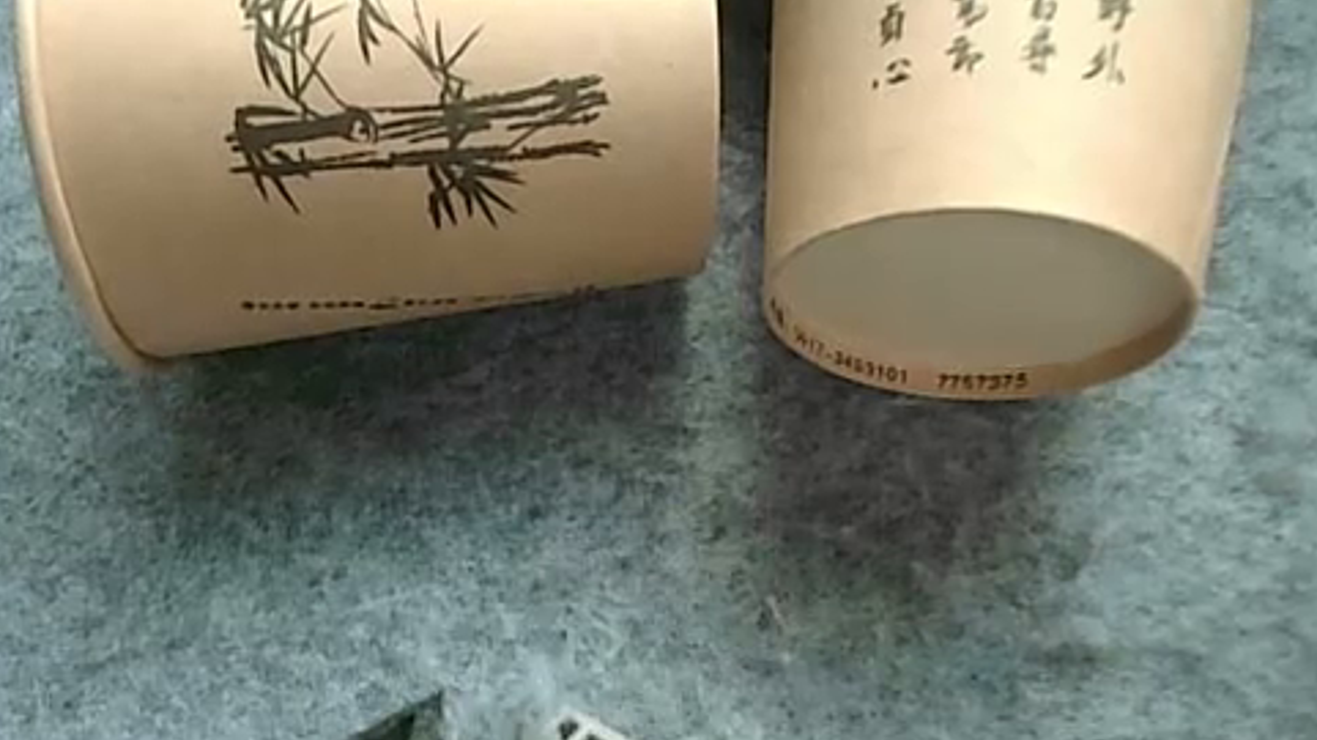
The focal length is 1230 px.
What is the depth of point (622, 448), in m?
0.193
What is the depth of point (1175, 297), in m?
0.148
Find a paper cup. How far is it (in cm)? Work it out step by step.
Pixel: (332, 105)
Endpoints: (26, 119), (715, 119)
Size in pixels = 715 - 26 = 689 px
Physical size ≈ 8.7 cm
Depth = focal length × physical size / size in pixels = 1230 × 8.7 / 689 = 15.5 cm
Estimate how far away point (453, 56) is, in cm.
15.7
